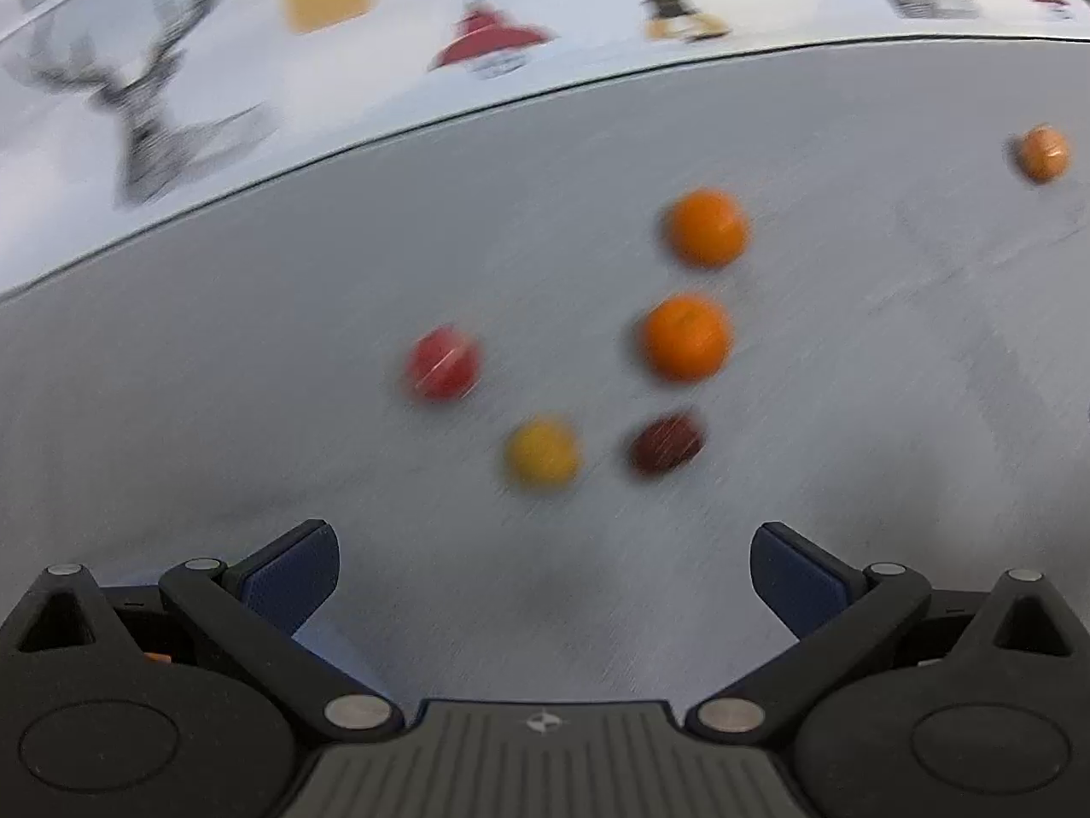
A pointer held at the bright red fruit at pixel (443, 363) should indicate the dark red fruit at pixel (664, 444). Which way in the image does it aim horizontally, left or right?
right
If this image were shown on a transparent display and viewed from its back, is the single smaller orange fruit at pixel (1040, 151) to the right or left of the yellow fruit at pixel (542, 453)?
left
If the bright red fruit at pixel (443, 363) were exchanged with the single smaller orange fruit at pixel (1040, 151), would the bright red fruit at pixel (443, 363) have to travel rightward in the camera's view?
yes
